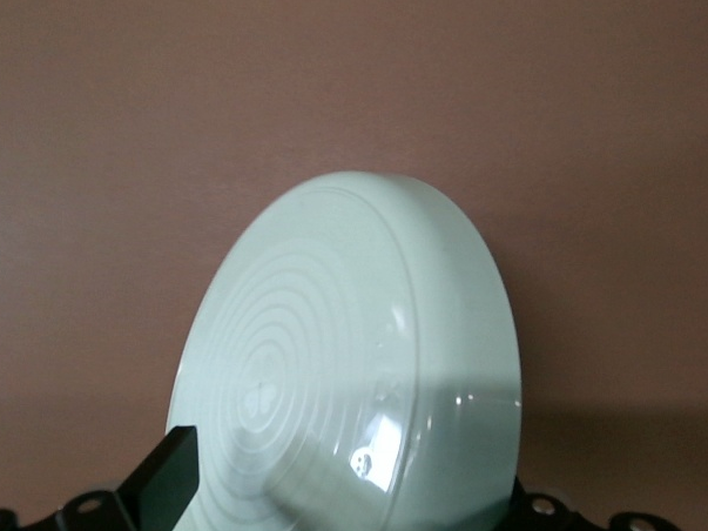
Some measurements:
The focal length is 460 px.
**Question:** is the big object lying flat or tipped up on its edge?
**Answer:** tipped up on its edge

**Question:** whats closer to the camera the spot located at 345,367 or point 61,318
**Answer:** It's the spot located at 345,367.

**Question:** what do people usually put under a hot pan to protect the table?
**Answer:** a trivet

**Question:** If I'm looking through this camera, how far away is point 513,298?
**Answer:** Approximately 21.8 cm.

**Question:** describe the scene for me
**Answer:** A glossy, pale round object with concentric rings on its face stands in front of a plain brown surface. Black gripper parts show at the bottom left and bottom right. Bright reflections show on the object's shiny surface.

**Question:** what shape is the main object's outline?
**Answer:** round, like a disc

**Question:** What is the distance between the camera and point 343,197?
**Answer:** Its depth is about 15.1 cm.

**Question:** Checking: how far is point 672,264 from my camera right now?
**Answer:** The depth is 20.3 cm.

